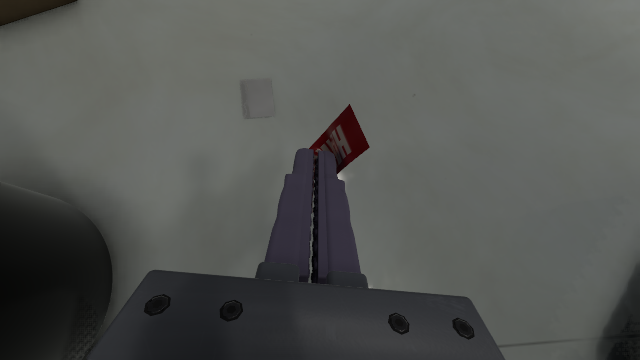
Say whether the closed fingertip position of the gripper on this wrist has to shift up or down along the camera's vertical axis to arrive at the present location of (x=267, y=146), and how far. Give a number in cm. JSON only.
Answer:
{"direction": "up", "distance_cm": 2.9}

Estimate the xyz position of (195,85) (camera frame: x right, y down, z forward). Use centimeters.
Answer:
(-16.0, -12.1, 31.9)

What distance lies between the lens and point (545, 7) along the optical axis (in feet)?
1.345

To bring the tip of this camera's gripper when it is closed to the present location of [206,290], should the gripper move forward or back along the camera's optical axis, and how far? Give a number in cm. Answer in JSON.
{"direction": "back", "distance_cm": 11.1}

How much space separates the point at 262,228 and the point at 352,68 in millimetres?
247

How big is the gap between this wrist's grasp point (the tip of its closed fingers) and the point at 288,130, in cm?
16.3

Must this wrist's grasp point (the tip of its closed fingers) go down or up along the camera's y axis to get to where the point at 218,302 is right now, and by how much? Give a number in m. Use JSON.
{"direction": "down", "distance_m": 0.040}

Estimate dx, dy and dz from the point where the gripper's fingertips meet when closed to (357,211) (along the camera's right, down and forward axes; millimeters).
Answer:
(49, 51, 136)

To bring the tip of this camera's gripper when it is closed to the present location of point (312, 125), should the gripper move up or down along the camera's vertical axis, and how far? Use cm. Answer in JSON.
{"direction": "up", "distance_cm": 5.8}

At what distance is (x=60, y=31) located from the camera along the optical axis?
0.318 metres

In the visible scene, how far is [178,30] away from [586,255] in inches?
24.03

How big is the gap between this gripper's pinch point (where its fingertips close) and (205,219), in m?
0.182

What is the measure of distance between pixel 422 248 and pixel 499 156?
0.171 meters

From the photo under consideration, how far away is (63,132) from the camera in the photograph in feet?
0.953

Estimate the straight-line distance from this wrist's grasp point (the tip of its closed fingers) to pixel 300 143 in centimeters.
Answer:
15.3

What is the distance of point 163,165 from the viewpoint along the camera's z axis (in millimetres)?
293

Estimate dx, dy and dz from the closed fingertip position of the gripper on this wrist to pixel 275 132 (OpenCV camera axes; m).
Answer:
(-0.053, -0.047, 0.148)

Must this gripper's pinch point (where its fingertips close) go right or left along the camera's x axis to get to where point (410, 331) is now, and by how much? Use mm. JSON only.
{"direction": "right", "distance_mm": 24}

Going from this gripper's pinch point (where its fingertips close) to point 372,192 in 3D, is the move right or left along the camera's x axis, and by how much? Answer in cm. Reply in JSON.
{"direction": "right", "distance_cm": 6.9}

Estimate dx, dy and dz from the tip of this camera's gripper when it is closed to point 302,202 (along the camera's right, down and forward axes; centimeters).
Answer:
(-0.4, 2.3, -6.0)
